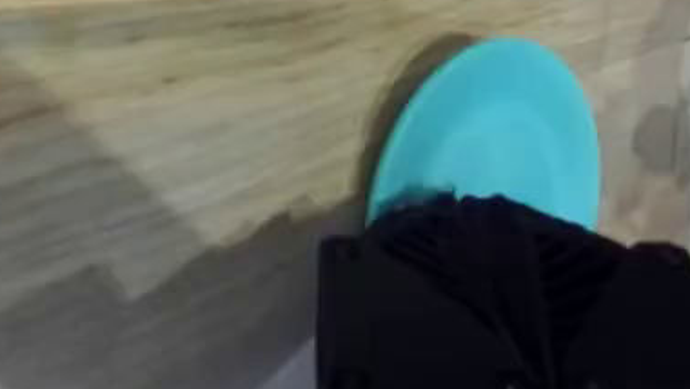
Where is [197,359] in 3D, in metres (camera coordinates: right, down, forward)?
(-0.034, 0.038, 0.154)

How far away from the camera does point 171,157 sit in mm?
139

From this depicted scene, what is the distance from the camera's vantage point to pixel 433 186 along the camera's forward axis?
8.64 inches

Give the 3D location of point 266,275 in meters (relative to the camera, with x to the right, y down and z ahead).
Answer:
(-0.020, 0.020, 0.167)

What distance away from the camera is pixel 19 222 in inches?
4.55

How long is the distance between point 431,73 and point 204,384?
0.383 ft

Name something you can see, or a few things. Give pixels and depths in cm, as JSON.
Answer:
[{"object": "teal plate", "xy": [498, 128], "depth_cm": 23.2}]

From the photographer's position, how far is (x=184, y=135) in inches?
5.52

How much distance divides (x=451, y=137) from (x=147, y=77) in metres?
0.116

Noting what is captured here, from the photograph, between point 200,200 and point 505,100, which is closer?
point 200,200

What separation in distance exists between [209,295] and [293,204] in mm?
33

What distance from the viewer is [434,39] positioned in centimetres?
21.0

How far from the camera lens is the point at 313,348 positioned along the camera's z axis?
0.610ft

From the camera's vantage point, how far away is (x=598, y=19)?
31.2 cm

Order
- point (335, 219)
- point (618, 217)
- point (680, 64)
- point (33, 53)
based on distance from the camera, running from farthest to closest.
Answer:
point (680, 64)
point (618, 217)
point (335, 219)
point (33, 53)

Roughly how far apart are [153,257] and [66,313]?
21 mm

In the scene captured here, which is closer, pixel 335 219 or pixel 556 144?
pixel 335 219

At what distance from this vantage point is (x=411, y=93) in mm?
204
